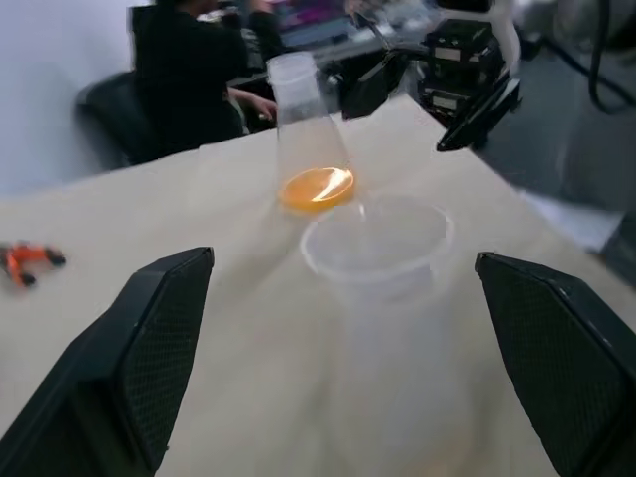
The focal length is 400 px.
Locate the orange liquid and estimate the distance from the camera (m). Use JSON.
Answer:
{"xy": [315, 186], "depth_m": 0.474}

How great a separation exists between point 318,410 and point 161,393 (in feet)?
0.72

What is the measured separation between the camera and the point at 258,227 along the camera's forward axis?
18.95 inches

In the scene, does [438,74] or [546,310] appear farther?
[438,74]

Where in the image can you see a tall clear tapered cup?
[303,128]

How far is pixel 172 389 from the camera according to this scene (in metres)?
0.07

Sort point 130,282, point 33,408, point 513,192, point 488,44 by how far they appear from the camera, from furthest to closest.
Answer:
1. point 513,192
2. point 488,44
3. point 130,282
4. point 33,408

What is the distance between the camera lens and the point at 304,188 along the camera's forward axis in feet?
1.57

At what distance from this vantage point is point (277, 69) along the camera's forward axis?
436mm

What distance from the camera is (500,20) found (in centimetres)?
26.4

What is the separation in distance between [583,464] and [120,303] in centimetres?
8.2

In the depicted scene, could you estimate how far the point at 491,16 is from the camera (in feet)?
0.86

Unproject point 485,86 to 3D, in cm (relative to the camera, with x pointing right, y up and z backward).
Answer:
(12.0, 10.9, -28.0)

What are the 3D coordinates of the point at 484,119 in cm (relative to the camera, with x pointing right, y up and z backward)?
(11.8, 8.5, -27.8)

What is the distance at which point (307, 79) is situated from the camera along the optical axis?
41.7 centimetres

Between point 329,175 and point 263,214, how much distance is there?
99mm

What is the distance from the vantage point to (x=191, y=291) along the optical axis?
0.08 metres

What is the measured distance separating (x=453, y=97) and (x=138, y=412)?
0.30 m

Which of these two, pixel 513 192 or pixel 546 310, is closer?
pixel 546 310
